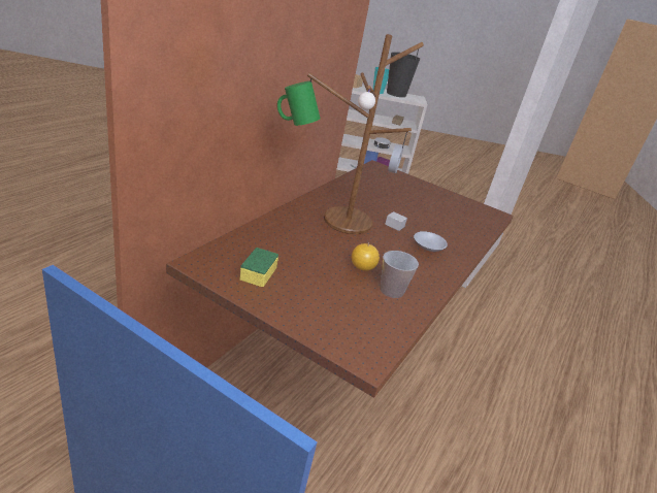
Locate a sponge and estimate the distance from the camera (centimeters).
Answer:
(259, 267), 110.5 centimeters

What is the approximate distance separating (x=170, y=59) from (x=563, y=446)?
171.3 centimetres

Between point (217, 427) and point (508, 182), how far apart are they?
1848 millimetres

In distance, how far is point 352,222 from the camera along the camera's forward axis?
1.410 meters

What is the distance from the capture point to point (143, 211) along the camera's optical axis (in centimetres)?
120.4

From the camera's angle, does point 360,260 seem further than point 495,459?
No

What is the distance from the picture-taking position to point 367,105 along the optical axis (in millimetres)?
1150

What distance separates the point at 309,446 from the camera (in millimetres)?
665

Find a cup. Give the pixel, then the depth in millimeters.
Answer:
[395, 276], 1125 millimeters

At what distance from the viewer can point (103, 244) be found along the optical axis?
2.273m

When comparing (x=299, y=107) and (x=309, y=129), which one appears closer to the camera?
(x=299, y=107)

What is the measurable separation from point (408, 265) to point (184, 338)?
0.785 m

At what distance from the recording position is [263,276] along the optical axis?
3.599 feet

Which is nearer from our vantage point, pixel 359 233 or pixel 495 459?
pixel 359 233

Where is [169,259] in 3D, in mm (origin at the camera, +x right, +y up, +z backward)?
(-424, -34, -1357)

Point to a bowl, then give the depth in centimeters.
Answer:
(430, 241), 141.4 centimeters

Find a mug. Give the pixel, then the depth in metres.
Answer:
(300,103), 1.231 metres

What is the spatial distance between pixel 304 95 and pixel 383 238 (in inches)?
17.05

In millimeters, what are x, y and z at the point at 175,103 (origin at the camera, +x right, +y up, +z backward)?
(-345, 323, -1149)

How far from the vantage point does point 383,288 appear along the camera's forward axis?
1165 mm

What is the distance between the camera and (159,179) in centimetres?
120.4
